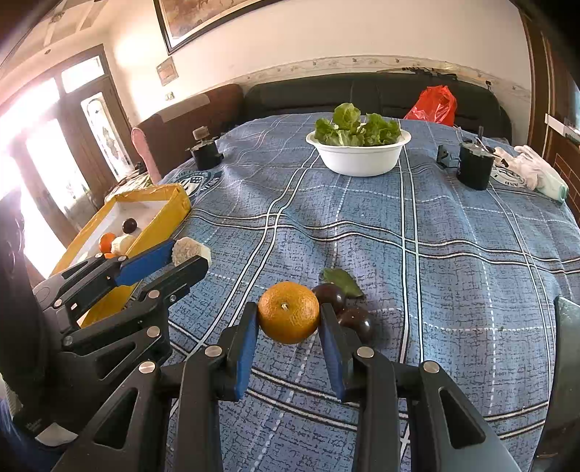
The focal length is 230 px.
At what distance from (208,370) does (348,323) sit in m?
0.100

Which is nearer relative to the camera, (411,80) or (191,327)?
(191,327)

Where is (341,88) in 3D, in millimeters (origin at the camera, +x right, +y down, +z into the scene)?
(333, -952, 1194)

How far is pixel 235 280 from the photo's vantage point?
208 millimetres

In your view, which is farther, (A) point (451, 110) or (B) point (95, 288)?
(A) point (451, 110)

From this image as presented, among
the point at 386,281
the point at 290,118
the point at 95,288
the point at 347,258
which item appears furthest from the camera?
the point at 290,118

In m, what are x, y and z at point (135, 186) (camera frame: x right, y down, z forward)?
(-1.487, -0.500, 1.754)

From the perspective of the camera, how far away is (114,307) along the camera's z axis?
19.0 cm

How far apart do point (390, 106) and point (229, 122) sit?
1171 millimetres

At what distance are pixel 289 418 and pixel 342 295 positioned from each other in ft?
0.315

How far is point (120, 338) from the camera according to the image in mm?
82

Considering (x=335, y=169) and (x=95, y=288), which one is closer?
(x=95, y=288)

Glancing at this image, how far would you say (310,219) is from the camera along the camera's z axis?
0.824 ft

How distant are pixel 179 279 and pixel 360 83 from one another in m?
1.498

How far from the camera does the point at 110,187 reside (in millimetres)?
2285

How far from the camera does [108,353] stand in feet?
0.219

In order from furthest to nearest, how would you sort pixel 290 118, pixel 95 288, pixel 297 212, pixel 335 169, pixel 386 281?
1. pixel 290 118
2. pixel 335 169
3. pixel 297 212
4. pixel 386 281
5. pixel 95 288

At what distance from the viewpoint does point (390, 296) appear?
0.150 m

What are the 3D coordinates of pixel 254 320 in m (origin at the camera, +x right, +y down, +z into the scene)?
(-0.018, 0.042, 0.105)

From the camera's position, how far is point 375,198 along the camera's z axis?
25.0 centimetres

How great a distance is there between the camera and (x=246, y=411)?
0.380 ft

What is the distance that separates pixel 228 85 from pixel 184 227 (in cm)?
179.1

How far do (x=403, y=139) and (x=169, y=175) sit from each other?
0.487 m
